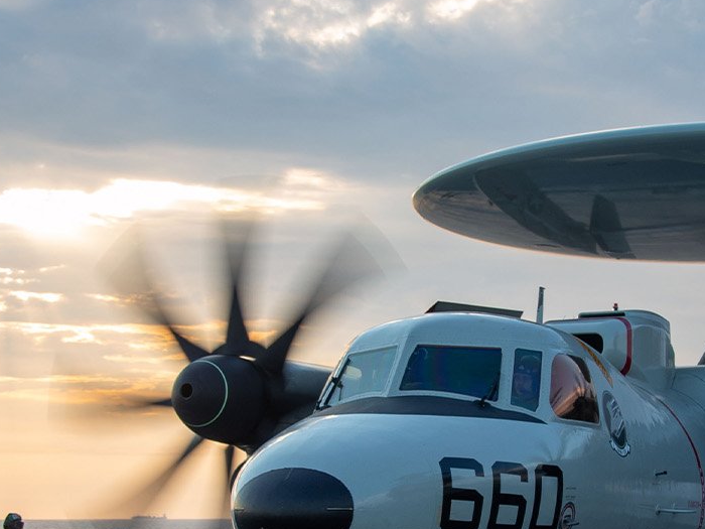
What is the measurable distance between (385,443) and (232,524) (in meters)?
1.27

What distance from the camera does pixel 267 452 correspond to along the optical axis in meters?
10.0

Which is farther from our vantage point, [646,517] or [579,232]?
[579,232]

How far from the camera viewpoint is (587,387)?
474 inches

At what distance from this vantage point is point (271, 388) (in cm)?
1723

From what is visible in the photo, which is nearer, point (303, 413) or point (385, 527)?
point (385, 527)

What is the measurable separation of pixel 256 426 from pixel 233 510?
721cm

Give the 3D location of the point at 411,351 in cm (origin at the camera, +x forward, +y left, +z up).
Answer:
(1129, -48, -70)

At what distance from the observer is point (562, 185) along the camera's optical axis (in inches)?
738

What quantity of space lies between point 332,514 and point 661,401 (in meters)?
5.80

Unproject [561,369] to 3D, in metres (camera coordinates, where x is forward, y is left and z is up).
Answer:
(11.75, -1.78, -0.89)

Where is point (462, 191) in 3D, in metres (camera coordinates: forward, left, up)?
(19.82, -1.58, 1.03)

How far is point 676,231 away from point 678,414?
7.20 metres

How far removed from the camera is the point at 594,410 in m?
12.0

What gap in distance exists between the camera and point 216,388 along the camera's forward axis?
16.7m

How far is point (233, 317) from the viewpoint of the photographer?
1757cm

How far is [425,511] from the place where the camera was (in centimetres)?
960

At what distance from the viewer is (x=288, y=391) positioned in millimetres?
17258

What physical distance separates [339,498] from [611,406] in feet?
12.8

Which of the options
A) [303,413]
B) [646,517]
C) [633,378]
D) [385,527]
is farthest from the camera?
[303,413]

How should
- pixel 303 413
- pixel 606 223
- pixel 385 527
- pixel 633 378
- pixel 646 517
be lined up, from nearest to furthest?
pixel 385 527, pixel 646 517, pixel 633 378, pixel 303 413, pixel 606 223

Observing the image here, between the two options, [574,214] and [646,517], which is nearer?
[646,517]

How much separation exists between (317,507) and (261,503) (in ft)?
1.38
